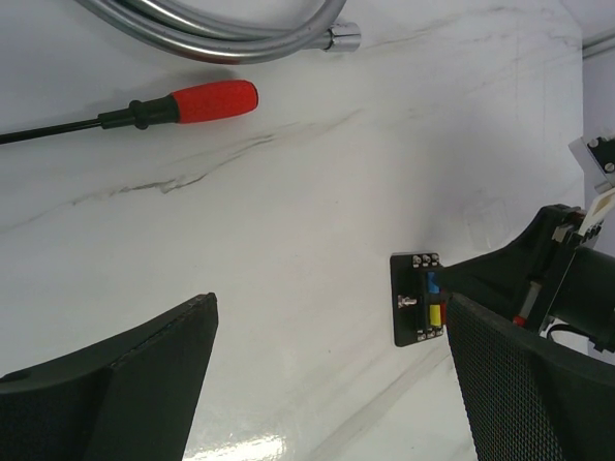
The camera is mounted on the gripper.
| jaw tips to the coiled grey metal hose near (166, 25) forward along the tool axis | 17 centimetres |
| required lateral move for the coiled grey metal hose | Left |
| required lateral move for the red-handled screwdriver | Left |
